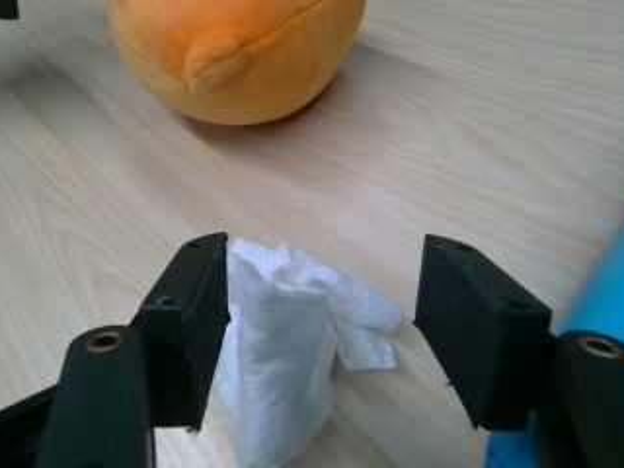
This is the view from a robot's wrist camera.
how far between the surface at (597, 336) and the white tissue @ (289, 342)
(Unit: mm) Around 79 mm.
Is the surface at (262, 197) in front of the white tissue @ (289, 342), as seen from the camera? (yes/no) no
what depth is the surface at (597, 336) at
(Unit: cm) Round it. The depth is 7 cm.
